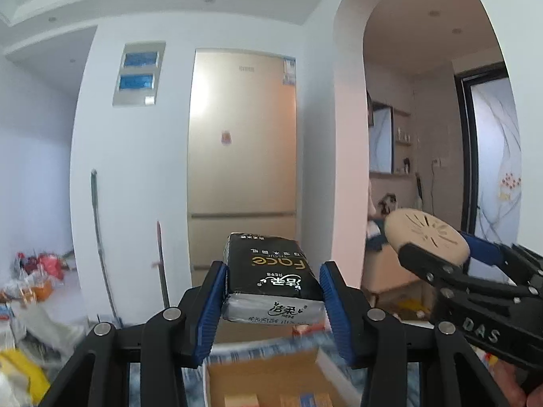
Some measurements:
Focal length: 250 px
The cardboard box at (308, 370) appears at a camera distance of 16.5 inches.
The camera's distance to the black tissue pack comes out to 4.1 inches.
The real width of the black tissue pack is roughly 1.7 inches.
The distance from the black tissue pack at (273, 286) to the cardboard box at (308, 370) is 17.7 inches.
